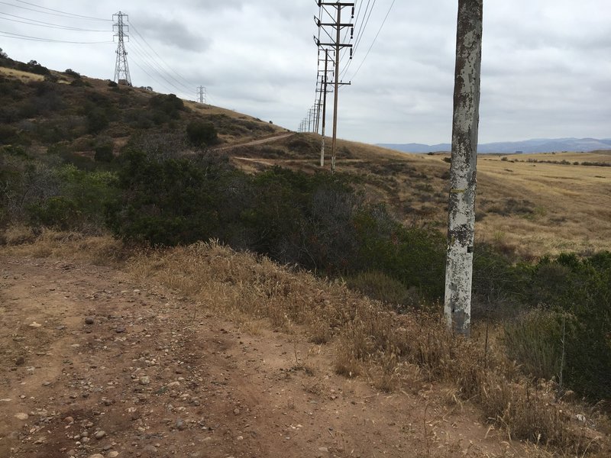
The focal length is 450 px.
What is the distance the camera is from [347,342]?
4664 mm

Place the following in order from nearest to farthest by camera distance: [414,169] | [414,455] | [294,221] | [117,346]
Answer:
[414,455] < [117,346] < [294,221] < [414,169]

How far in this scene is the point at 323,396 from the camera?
3725 mm

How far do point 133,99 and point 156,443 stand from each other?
57379 mm

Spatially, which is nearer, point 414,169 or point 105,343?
point 105,343

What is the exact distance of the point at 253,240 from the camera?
30.6 ft

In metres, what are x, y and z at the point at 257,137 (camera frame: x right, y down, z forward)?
(-5.61, -10.73, 52.56)

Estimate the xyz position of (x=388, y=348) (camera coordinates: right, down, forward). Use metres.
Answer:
(0.83, 1.19, 4.46)

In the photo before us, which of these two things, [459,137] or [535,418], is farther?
[459,137]

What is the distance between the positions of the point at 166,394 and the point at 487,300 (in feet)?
19.4

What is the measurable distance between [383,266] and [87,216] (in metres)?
6.91

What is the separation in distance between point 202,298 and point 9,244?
17.2ft

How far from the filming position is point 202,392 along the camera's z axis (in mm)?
3684

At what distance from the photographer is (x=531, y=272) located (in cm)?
976

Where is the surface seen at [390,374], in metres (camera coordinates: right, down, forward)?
(0.77, 1.31, 4.02)

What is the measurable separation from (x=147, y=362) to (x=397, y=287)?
14.6ft

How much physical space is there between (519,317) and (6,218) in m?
10.4

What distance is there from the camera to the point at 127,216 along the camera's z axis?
8.56 meters

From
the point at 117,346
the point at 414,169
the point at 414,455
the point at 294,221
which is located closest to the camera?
the point at 414,455

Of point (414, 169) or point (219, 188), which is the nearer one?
point (219, 188)

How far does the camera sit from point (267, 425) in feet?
10.7

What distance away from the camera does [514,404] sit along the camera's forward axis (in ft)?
11.1

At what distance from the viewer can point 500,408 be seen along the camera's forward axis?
3463mm
